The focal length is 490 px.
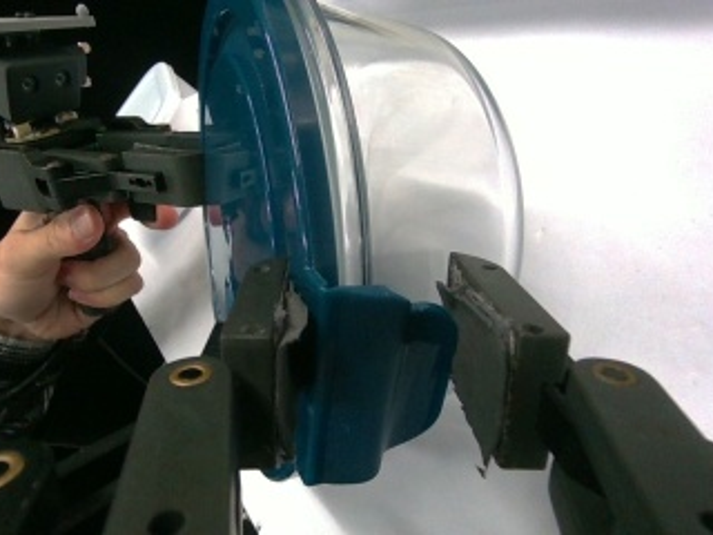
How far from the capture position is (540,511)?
0.473 feet

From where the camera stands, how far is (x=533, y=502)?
0.147 metres

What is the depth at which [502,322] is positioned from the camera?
7.7cm

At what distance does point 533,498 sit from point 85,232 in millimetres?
211

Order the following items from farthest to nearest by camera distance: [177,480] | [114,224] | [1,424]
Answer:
[1,424]
[114,224]
[177,480]

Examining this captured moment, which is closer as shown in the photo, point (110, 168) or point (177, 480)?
point (177, 480)

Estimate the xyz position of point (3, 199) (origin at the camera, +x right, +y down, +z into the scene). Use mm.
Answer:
(-165, -32, 216)

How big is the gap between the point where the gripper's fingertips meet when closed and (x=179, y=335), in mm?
250

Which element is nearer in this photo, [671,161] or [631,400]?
[631,400]

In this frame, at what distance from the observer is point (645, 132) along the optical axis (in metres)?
0.171

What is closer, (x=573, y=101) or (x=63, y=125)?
(x=573, y=101)

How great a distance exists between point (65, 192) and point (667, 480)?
0.226m

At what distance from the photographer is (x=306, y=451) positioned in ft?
0.285

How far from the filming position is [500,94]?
0.222 meters

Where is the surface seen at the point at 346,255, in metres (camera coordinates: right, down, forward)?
(-0.002, -0.002, 0.095)

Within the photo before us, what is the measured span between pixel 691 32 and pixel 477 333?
6.33 inches

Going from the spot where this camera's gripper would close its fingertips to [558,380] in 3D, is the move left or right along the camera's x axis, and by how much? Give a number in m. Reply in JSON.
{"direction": "right", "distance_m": 0.027}

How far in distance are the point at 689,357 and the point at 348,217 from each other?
0.351 feet

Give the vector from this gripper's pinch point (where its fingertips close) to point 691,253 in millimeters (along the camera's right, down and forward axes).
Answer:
(96, -11, 34)

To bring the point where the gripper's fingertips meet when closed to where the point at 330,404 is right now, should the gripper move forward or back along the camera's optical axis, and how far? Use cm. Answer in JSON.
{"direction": "back", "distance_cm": 3.0}

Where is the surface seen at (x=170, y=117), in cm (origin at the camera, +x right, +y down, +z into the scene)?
(-14.5, -11.7, 36.7)

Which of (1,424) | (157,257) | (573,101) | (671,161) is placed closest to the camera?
(671,161)

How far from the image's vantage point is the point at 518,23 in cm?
23.3

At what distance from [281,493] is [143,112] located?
335 mm

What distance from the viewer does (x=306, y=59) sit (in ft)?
0.318

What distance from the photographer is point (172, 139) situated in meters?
0.221

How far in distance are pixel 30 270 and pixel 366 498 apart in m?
0.188
